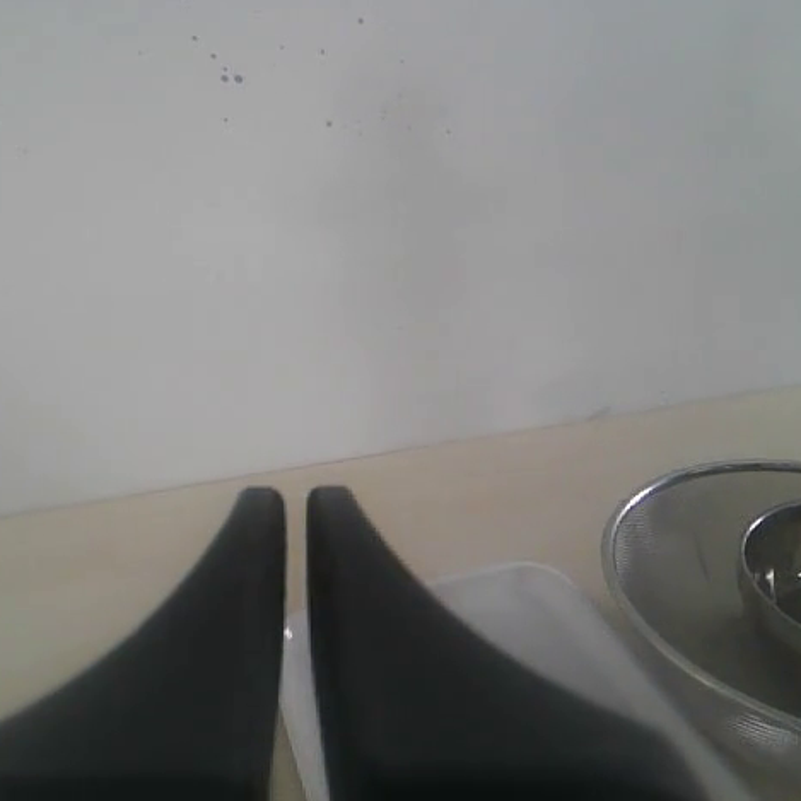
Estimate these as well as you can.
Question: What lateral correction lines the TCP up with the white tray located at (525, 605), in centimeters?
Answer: right by 13.2

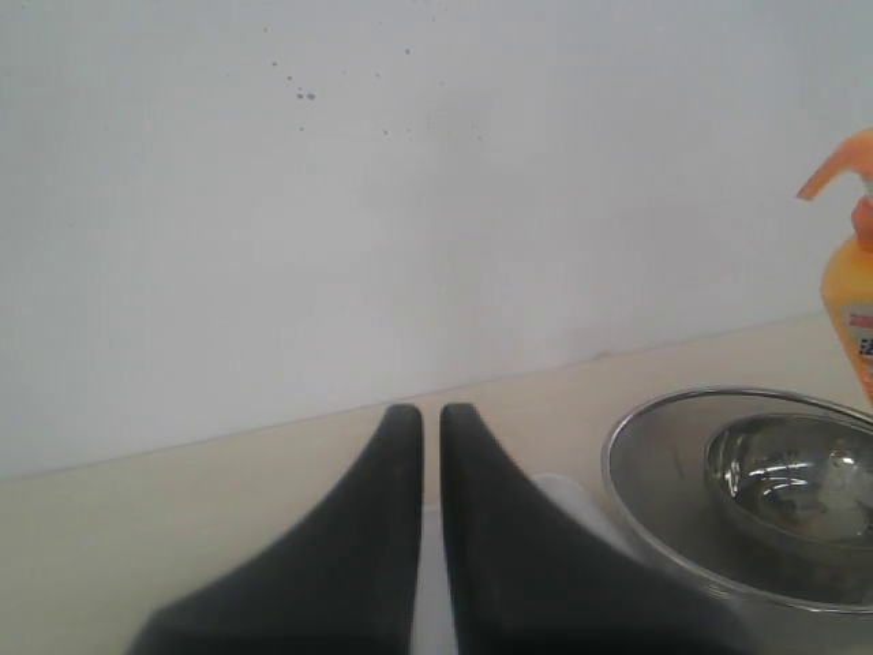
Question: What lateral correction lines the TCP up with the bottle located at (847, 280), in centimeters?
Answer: right by 25.4

